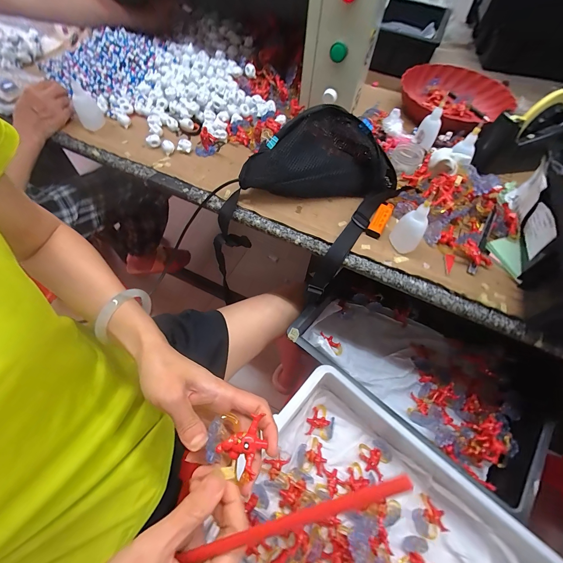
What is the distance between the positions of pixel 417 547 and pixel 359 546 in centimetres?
11.6

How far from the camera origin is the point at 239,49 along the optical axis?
2.338 ft

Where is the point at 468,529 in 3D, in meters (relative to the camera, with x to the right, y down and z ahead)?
(0.310, 0.411, 0.469)

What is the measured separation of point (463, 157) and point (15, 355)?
64.7 centimetres

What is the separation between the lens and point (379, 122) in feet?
1.993

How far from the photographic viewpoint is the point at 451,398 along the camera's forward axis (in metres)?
0.561

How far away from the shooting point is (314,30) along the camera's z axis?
0.518m

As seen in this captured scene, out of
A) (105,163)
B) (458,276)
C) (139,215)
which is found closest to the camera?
(458,276)

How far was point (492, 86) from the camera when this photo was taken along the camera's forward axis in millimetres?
692

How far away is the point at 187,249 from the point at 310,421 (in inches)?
33.65

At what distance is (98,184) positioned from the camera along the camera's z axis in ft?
2.314

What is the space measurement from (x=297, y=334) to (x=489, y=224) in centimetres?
37.5

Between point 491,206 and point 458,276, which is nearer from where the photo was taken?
point 458,276

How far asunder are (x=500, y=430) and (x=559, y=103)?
599 mm

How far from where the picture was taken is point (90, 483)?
0.280m

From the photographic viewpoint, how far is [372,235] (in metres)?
0.452

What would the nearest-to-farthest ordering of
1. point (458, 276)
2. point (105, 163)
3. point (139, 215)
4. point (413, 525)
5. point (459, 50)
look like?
point (458, 276)
point (413, 525)
point (105, 163)
point (139, 215)
point (459, 50)

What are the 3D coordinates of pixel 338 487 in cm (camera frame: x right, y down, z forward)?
(9.9, 35.7, 48.9)

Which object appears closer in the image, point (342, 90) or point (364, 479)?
point (364, 479)

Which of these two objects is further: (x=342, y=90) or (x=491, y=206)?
(x=342, y=90)

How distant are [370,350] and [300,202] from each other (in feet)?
1.171

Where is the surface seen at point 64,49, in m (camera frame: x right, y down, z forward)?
(-0.572, -0.611, 0.745)

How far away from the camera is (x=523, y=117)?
499 mm
